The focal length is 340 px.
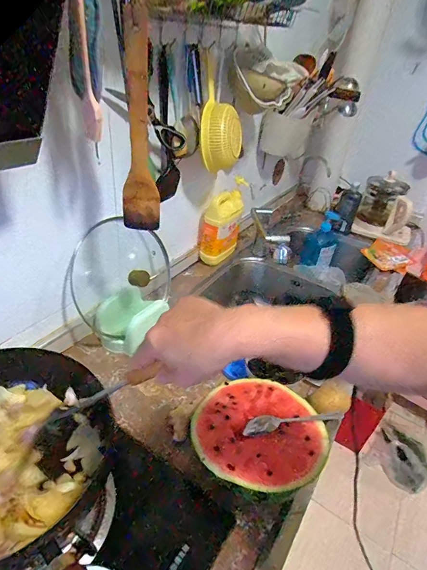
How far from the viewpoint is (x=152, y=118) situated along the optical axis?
0.678 meters

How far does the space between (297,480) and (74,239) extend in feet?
1.876

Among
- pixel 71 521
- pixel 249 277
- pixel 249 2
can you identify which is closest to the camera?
pixel 71 521

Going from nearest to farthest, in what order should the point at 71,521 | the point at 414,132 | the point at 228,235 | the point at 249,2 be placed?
the point at 71,521 → the point at 249,2 → the point at 228,235 → the point at 414,132

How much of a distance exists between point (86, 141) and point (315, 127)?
3.081 feet

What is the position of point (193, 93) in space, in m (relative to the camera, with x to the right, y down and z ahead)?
(-0.044, -0.415, 0.747)

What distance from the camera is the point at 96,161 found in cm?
65.1

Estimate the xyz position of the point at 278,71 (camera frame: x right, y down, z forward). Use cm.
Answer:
(15.5, -50.6, 81.7)

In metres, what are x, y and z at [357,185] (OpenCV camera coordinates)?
(0.584, -0.400, 1.390)

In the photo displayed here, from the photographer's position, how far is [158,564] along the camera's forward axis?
1.492 ft

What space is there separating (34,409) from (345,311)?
1.540 ft

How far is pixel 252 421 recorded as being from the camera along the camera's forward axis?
554mm

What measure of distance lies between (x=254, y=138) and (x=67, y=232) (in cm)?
75.5

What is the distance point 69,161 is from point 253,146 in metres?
0.736

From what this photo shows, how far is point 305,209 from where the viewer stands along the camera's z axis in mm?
1546

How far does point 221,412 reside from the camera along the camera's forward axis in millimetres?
568

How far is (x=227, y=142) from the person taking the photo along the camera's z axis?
80.3cm

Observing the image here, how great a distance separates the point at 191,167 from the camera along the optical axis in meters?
0.910

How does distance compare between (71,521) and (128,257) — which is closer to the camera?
(71,521)

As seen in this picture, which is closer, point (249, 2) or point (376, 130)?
point (249, 2)

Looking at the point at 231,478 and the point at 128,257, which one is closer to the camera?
the point at 231,478

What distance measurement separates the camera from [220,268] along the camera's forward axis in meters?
1.133

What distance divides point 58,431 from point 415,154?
1650 mm
